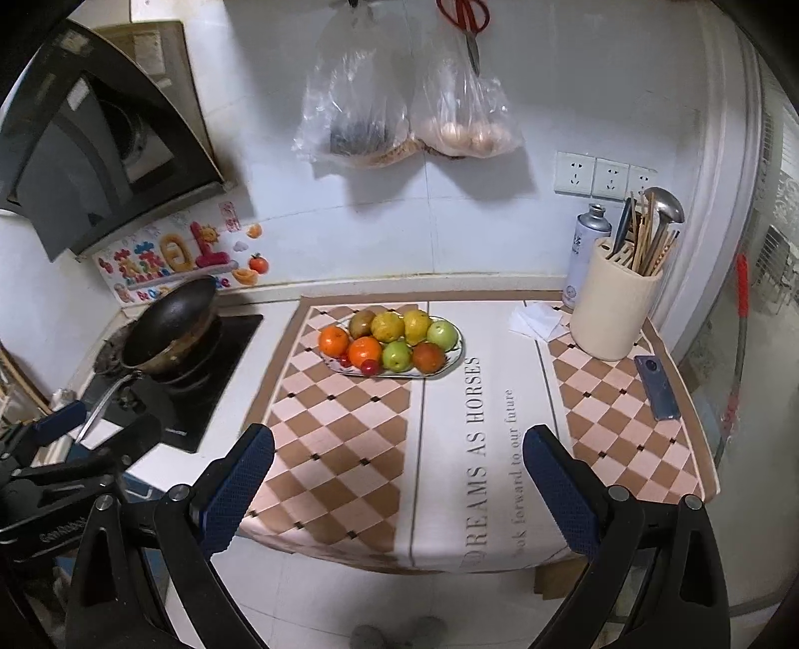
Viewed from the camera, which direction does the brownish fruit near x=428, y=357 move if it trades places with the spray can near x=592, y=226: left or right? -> Right
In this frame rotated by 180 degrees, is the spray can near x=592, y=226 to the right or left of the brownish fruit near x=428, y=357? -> Left
